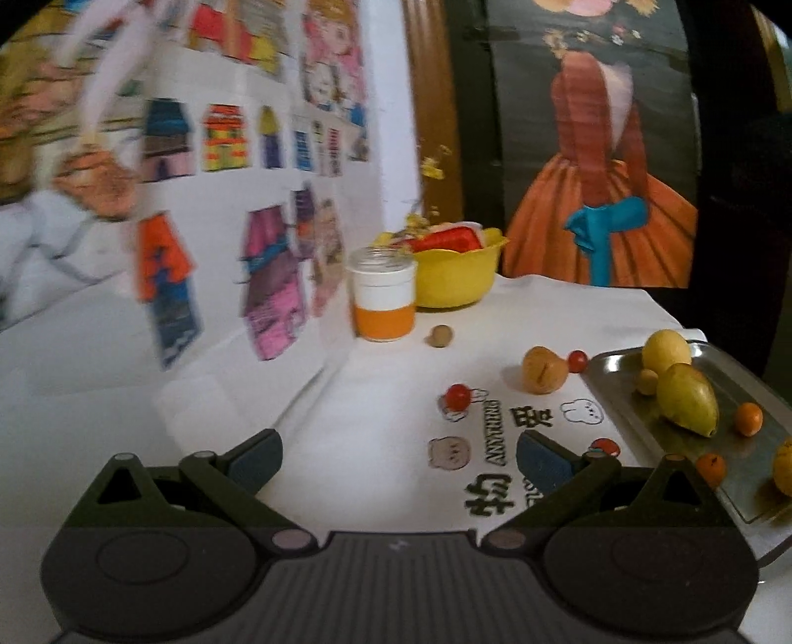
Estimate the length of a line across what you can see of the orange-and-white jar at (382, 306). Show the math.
Real size ≈ 12.1 cm
Edge pixels: (382, 246), (382, 341)
Size in pixels = 341 − 246 = 95 px
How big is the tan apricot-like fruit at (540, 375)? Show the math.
Real size ≈ 4.4 cm
Edge pixels: (532, 393), (553, 351)
Size in pixels = √((553 − 532)² + (393 − 351)²) = 47 px
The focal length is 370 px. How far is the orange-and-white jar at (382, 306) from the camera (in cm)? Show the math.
Depth = focal length × real size / size in pixels = 370 × 12.1 / 95 = 47.1 cm
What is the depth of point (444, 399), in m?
0.324
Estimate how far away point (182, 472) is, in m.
0.083
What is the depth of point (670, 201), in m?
0.742
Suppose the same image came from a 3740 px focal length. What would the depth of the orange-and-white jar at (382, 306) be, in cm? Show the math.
Depth = focal length × real size / size in pixels = 3740 × 12.1 / 95 = 476.4 cm
